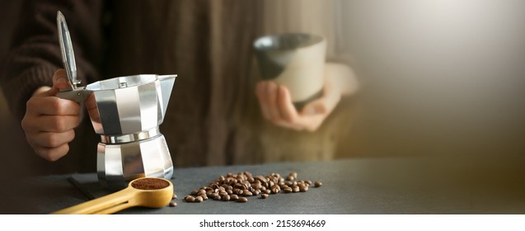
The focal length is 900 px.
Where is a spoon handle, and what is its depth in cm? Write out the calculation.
Pixel: (103, 204)
Edge pixels: (51, 213), (136, 191)
Size in the image = sqrt((136 - 51)**2 + (213 - 191)**2) = 88 px
Actual size ~ 9.3 cm
Depth = focal length * actual size / size in the image = 900 * 9.3 / 88 = 95.1 cm
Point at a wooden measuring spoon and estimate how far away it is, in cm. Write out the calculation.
Pixel: (127, 198)
Edge pixels: (52, 213), (172, 187)
Size in the image = sqrt((172 - 52)**2 + (213 - 187)**2) = 123 px
Actual size ~ 13.3 cm
Depth = focal length * actual size / size in the image = 900 * 13.3 / 123 = 97.3 cm
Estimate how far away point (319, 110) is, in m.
1.31
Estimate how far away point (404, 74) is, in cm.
127.2
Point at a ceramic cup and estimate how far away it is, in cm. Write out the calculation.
Pixel: (293, 63)
Edge pixels: (263, 36), (321, 90)
Size in the image = sqrt((321 - 263)**2 + (90 - 36)**2) = 79 px
Actual size ~ 11.3 cm
Depth = focal length * actual size / size in the image = 900 * 11.3 / 79 = 128.7 cm
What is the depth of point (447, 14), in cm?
123.3
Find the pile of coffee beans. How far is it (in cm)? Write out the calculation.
Pixel: (248, 186)
Edge pixels: (184, 198), (319, 181)
Size in the image = sqrt((319 - 184)**2 + (198 - 181)**2) = 136 px
Actual size ~ 15.8 cm
Depth = focal length * actual size / size in the image = 900 * 15.8 / 136 = 104.6 cm
